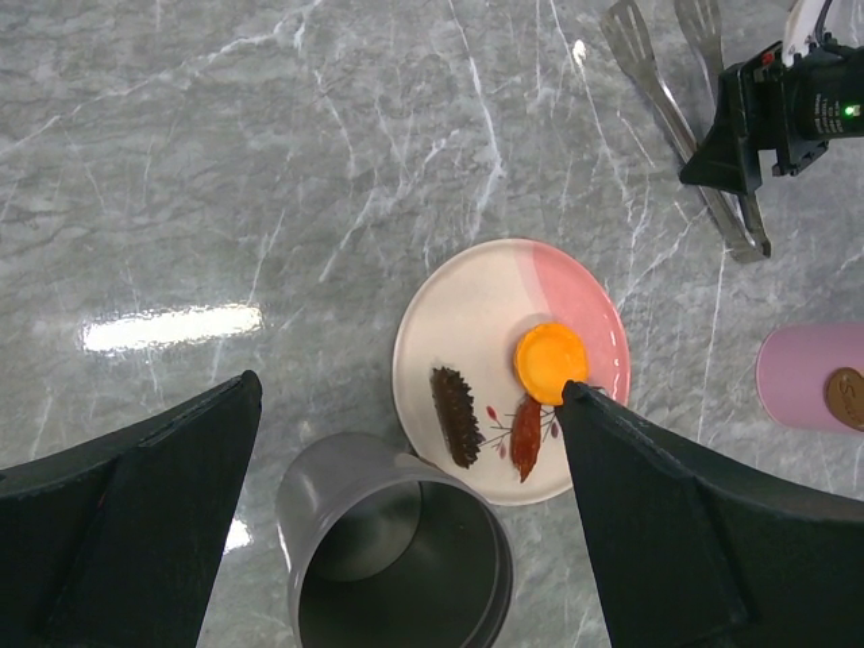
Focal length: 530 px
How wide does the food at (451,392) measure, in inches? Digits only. 1.0
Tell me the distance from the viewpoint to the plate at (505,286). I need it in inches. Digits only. 16.7
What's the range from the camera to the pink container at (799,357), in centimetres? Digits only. 47.9
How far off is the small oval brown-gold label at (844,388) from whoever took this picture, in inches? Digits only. 17.2
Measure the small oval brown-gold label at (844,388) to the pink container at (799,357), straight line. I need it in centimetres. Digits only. 4.8
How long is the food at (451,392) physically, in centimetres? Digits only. 7.4
